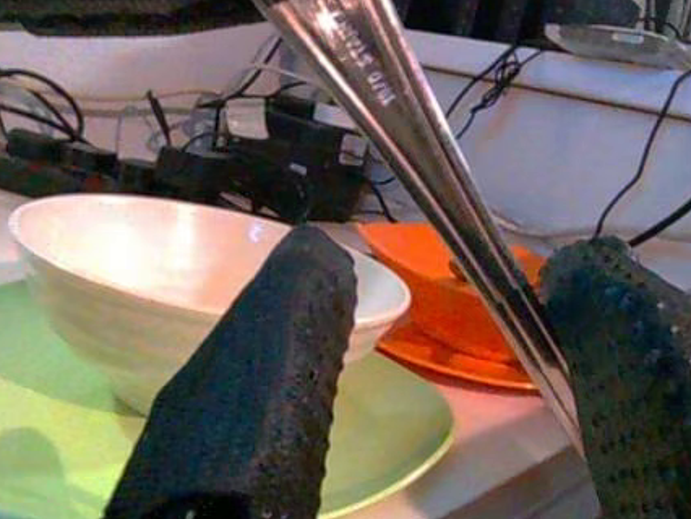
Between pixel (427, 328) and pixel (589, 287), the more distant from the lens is pixel (427, 328).
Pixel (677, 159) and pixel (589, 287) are 52.3 cm apart.
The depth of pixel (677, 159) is 53.7 cm.
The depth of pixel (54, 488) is 23.2 cm.
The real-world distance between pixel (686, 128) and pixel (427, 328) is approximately 30.5 cm.
